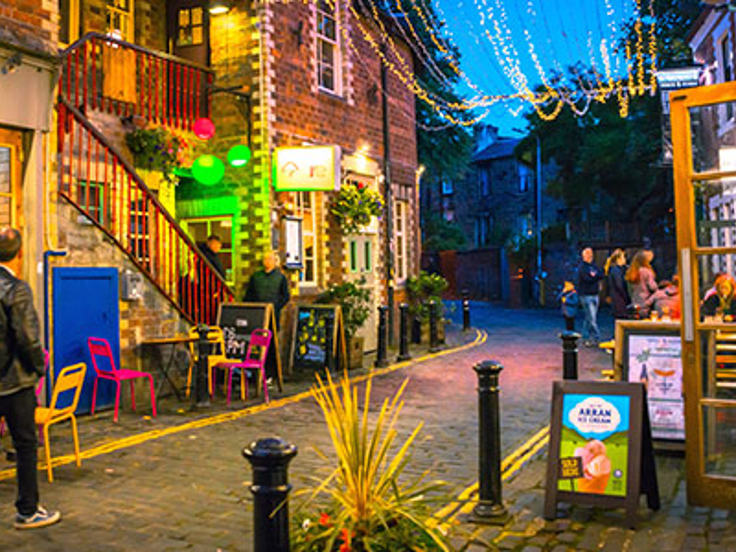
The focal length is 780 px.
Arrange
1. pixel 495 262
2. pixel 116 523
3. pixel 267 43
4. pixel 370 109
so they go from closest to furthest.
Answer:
1. pixel 116 523
2. pixel 267 43
3. pixel 370 109
4. pixel 495 262

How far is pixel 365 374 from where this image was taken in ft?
39.5

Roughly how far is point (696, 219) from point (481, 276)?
3320 cm

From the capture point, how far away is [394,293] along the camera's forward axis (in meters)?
16.7

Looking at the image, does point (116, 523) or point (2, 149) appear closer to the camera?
point (116, 523)

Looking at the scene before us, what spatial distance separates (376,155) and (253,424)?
9.38m

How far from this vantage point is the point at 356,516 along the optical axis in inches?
149

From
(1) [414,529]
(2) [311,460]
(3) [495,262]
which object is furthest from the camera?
(3) [495,262]

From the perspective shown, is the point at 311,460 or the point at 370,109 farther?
the point at 370,109

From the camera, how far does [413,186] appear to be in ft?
61.3

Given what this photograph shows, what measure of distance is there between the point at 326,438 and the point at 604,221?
92.6 feet

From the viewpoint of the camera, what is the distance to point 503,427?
7.95 m

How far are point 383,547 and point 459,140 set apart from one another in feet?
78.1

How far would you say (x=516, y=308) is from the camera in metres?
32.9

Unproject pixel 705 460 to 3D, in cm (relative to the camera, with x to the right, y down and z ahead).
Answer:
(215, 118, 512)

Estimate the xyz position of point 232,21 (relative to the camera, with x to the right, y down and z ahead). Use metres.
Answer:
(-2.27, -4.27, 12.97)

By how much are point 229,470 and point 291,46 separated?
9.17m

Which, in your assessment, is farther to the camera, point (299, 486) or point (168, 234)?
point (168, 234)

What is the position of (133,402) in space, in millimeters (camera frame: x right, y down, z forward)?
(-2752, 1477, 9006)

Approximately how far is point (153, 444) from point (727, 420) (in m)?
4.82

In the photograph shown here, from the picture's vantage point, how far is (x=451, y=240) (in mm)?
39900

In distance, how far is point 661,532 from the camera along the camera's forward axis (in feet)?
15.5

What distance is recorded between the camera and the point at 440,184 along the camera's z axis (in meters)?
46.7
